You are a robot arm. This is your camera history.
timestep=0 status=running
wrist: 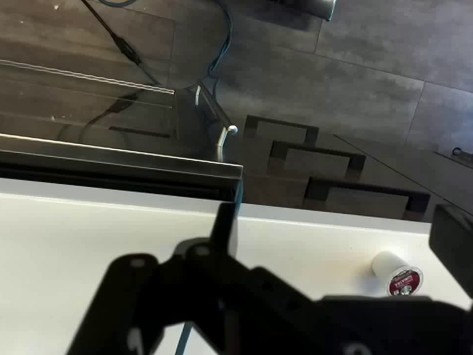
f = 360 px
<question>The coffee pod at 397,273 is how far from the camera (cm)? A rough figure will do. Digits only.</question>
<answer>42</answer>
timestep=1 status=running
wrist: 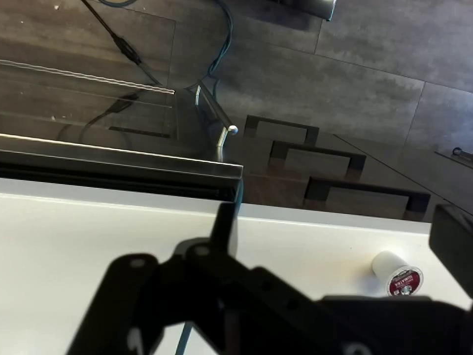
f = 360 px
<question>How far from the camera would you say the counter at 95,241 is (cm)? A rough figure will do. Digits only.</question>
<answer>39</answer>
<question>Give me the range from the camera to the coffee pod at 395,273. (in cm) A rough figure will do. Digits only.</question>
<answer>42</answer>
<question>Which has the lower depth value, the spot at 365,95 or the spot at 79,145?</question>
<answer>spot at 79,145</answer>
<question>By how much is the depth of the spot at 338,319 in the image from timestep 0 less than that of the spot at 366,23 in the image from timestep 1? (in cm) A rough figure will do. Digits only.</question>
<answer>96</answer>
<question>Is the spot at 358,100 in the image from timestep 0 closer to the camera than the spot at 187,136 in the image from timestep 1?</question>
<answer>nope</answer>
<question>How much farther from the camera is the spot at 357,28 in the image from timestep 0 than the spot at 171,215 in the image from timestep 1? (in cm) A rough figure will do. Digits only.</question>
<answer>65</answer>
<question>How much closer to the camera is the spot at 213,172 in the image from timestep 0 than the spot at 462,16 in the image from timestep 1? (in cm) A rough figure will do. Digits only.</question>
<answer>63</answer>
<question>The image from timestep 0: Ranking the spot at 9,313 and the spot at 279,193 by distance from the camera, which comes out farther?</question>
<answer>spot at 279,193</answer>
